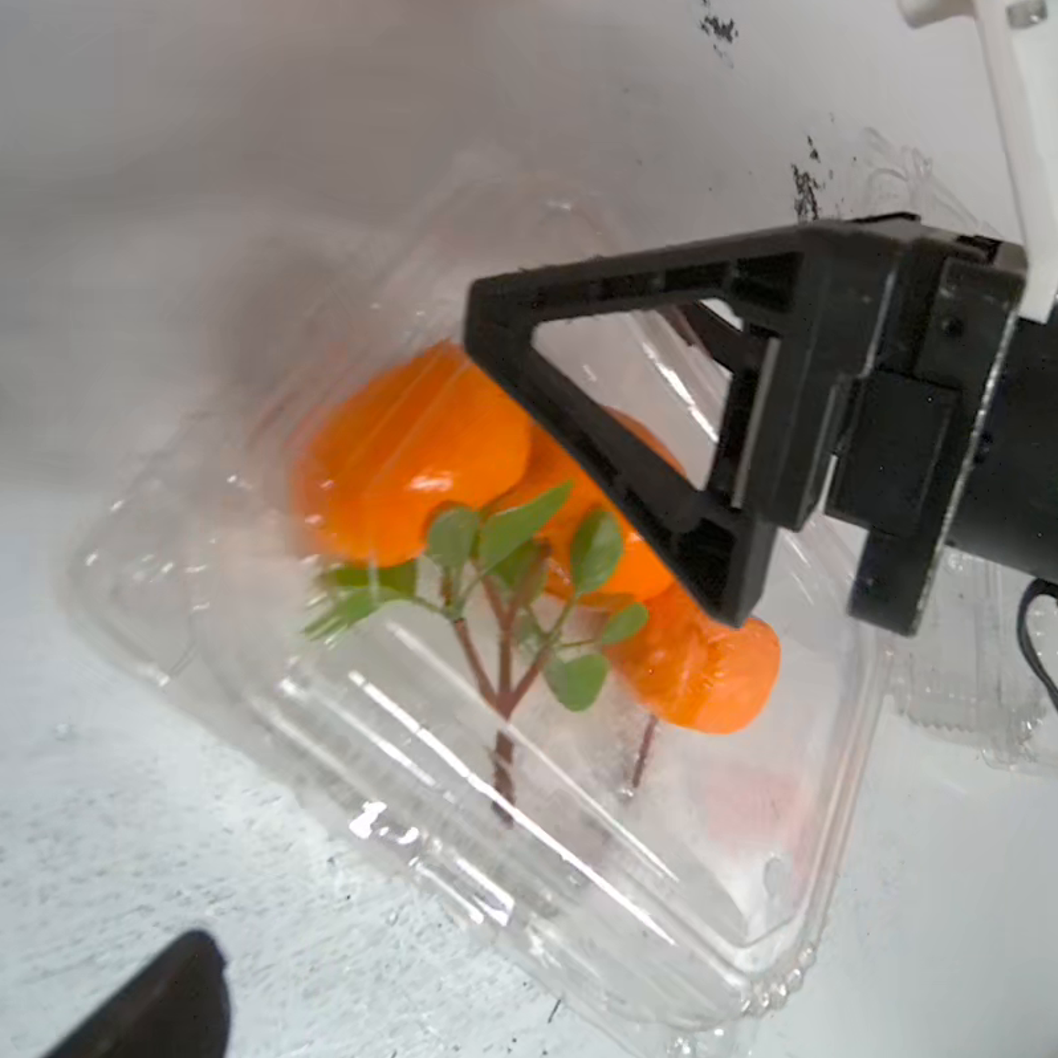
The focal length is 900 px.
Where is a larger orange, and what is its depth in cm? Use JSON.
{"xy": [422, 443], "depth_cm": 22.5}
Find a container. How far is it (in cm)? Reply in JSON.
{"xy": [634, 874], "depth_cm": 31.3}
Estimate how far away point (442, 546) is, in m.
0.23
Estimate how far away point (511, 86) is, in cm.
33.1
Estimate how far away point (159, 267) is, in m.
0.23
